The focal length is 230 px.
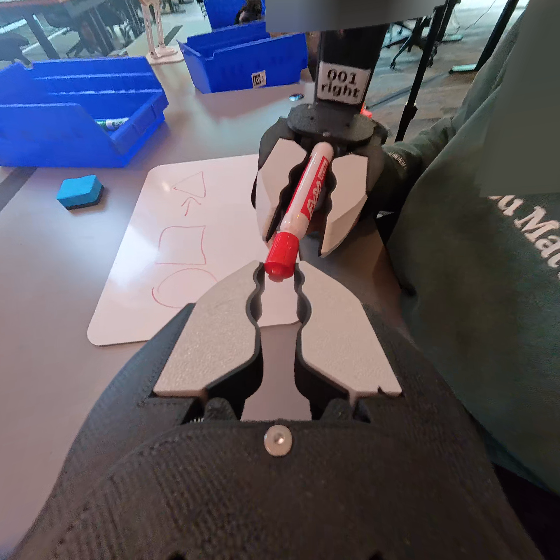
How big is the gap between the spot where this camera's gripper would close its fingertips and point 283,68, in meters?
0.716

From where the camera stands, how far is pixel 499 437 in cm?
15.7

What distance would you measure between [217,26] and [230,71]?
828mm

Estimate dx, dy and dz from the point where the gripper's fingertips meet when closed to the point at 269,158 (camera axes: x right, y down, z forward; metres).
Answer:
(-0.008, -0.083, 0.032)

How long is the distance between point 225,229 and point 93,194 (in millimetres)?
223

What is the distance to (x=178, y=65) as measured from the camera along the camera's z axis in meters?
0.819

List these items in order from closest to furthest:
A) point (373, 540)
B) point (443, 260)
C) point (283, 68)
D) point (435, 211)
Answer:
point (373, 540) < point (443, 260) < point (435, 211) < point (283, 68)

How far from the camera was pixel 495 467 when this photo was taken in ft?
0.521

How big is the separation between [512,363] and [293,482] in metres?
0.182

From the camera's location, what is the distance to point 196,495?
4.2 centimetres

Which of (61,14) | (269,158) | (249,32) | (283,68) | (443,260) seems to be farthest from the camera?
(61,14)

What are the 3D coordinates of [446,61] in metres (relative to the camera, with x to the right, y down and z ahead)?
(1.795, -2.365, 2.539)

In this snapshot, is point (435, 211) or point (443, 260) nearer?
point (443, 260)

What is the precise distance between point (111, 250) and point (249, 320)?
310 mm

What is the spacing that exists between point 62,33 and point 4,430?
18.059 feet

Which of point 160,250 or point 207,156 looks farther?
point 207,156

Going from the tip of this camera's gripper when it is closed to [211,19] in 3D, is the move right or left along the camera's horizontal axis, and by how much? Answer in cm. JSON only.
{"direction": "left", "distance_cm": 31.0}

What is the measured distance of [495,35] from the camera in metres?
2.154

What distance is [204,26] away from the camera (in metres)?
1.161

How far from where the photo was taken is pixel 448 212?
0.217m

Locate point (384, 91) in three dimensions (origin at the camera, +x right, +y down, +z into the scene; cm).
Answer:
(100.0, -180.9, 225.4)

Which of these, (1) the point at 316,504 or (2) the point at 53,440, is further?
(2) the point at 53,440

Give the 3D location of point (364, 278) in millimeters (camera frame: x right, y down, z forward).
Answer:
(94, -2, 260)

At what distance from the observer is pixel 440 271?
20.7 cm

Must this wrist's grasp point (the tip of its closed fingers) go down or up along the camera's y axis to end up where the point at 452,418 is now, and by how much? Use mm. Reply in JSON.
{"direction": "down", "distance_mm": 43}

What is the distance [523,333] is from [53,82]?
0.835 metres

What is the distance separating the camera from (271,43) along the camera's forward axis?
558 millimetres
